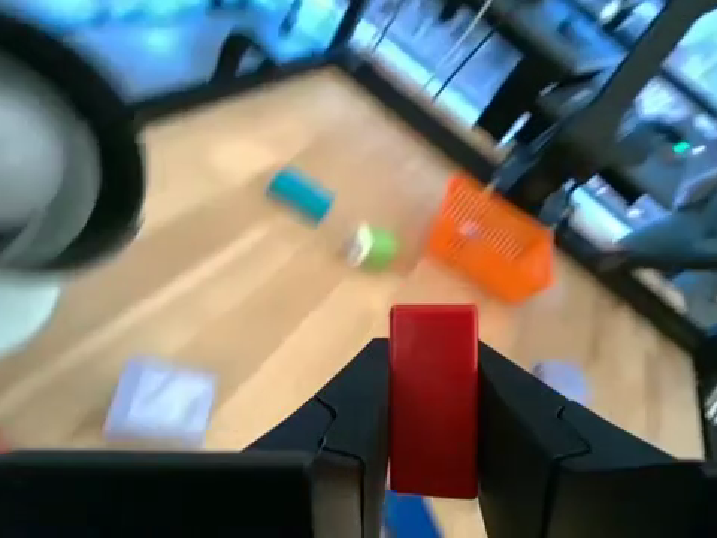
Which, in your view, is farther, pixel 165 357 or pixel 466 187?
pixel 466 187

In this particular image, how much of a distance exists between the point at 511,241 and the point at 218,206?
0.38m

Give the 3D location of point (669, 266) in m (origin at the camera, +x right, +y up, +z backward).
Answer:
(0.455, 0.003, -0.682)

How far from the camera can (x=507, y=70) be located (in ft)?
3.64

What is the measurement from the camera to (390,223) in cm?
58.1

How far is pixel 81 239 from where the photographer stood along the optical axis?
248mm

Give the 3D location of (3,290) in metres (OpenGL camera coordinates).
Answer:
(-0.221, -0.014, -0.307)

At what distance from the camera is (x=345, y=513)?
52mm

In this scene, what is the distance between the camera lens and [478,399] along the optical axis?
0.272 ft

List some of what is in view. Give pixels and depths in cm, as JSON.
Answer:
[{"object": "red block", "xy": [435, 392], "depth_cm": 8.5}]

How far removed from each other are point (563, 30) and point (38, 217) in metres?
1.21

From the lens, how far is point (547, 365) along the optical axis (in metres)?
0.50

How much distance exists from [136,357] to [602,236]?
72.0 centimetres

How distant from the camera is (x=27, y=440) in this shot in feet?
0.91

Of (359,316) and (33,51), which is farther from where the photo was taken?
(359,316)

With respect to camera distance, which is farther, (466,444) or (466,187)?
(466,187)

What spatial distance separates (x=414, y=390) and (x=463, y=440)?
12 millimetres

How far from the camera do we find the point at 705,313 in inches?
30.13
